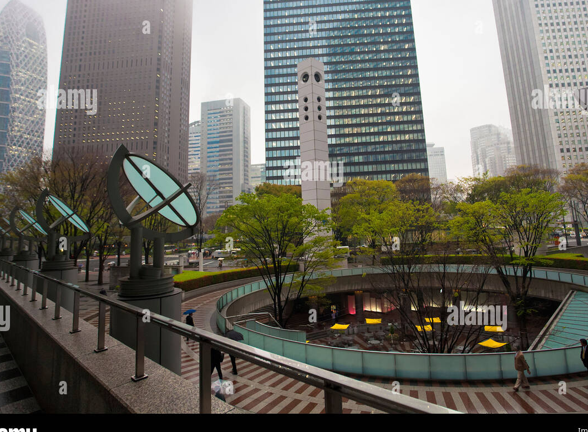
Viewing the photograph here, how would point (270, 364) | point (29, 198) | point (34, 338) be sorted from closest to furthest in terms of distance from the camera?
1. point (270, 364)
2. point (34, 338)
3. point (29, 198)

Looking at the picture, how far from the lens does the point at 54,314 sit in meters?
6.05

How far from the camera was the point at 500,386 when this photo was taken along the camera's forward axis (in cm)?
1010

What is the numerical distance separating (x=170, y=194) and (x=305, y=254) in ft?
51.7

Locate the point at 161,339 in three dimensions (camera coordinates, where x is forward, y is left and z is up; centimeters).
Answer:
(536, 217, -204)

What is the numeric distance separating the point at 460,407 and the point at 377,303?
20.0 meters

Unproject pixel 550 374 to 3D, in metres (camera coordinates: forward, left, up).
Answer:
(10.28, -8.86, -5.45)

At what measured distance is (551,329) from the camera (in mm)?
14576

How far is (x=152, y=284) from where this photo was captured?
5.36m

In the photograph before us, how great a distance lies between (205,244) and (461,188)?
117 feet

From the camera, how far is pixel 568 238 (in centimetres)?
5412

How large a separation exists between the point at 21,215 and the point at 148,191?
19.4 meters

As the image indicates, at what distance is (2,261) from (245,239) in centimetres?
1189

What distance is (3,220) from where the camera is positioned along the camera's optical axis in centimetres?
2118

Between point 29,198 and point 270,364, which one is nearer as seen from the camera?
point 270,364

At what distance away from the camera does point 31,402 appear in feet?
16.1

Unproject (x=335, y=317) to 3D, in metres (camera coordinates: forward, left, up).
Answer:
(25.37, -3.54, -8.27)

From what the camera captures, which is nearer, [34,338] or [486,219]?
[34,338]

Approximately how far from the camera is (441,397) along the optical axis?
9512 millimetres

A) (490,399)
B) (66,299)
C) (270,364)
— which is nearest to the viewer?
(270,364)

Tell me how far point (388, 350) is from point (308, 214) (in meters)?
9.17

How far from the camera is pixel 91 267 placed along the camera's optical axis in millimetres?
43713
